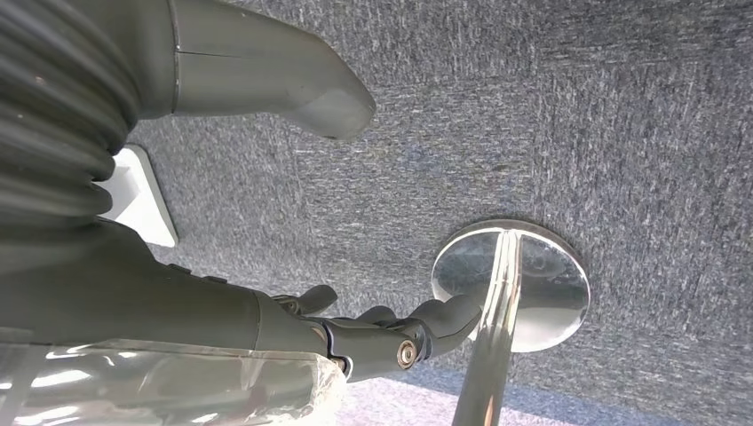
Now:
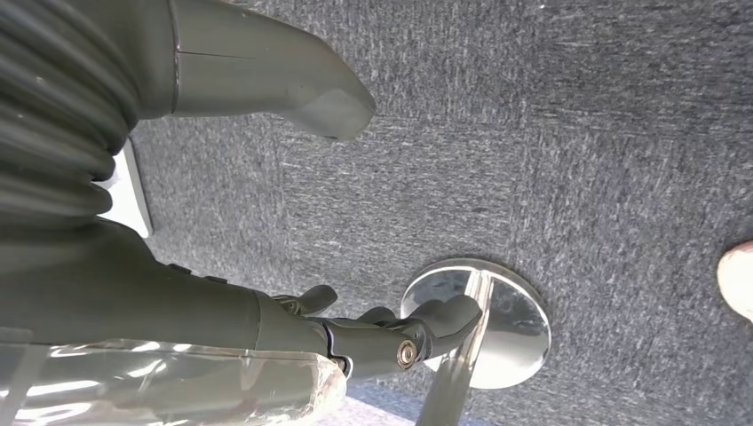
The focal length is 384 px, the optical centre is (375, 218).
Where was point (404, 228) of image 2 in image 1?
[425, 198]
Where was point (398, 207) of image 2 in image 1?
[416, 177]
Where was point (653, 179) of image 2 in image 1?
[681, 107]
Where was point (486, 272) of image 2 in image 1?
[514, 231]
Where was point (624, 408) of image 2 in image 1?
[676, 355]
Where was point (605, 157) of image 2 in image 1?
[625, 91]
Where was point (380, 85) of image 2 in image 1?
[383, 54]
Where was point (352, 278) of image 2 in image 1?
[378, 257]
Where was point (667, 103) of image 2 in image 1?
[686, 22]
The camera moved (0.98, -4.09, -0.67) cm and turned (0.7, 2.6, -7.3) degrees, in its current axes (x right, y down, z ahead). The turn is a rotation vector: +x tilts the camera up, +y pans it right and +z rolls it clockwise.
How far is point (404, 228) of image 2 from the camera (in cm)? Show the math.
Match in image 1: (425, 198)
Lens distortion: small
With the camera's turn undone = (425, 198) rotated by (-0.7, -2.6, 7.3) degrees = (409, 208)
Parallax in y = 208 - 228 = -20 px
Pixels from centre = 208 - 218 = -10 px
Depth = (focal length * move down - pixels from centre * move ahead) / parallax = (384 * (-4.09) - (-10) * (-0.67)) / (-20) = (-1570.56 - 6.7) / (-20) = -1577.26 / (-20) = 78.9 cm
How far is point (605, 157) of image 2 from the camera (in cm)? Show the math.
Match in image 1: (625, 91)
Lens distortion: small
With the camera's turn undone = (625, 91) rotated by (-0.7, -2.6, 7.3) degrees = (613, 130)
Parallax in y = 130 - 157 = -27 px
Pixels from centre = 130 - 218 = -88 px
Depth = (focal length * move down - pixels from centre * move ahead) / parallax = (384 * (-4.09) - (-88) * (-0.67)) / (-27) = (-1570.56 - 58.96) / (-27) = -1629.52 / (-27) = 60.4 cm
